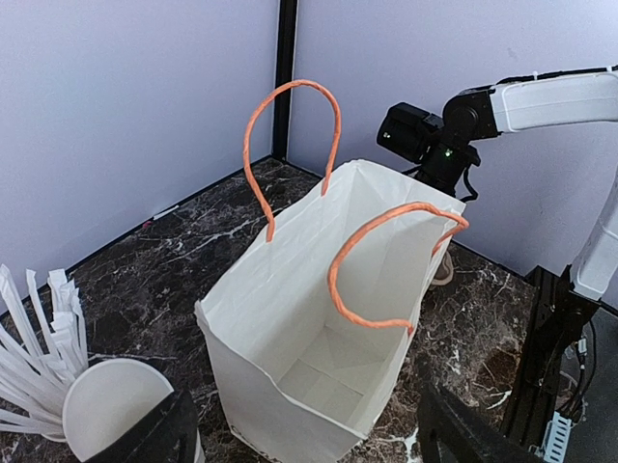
**Which one is farther, camera-wise: the paper bag at (281, 319) or the spot at pixel (224, 302)?**
The paper bag at (281, 319).

**Camera-to-spot at pixel (183, 97) range?**
59.3 cm.

**The spot at pixel (231, 39) — depth?**
60.9 cm.

